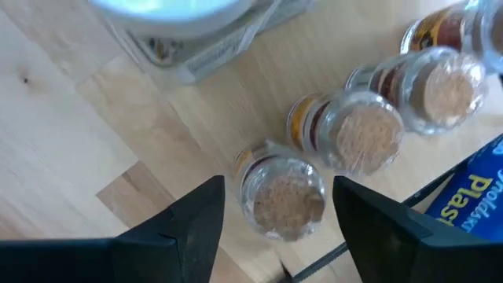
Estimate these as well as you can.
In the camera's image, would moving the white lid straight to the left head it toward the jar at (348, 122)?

No

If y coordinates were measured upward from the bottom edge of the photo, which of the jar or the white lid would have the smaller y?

The jar

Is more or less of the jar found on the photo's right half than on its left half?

More

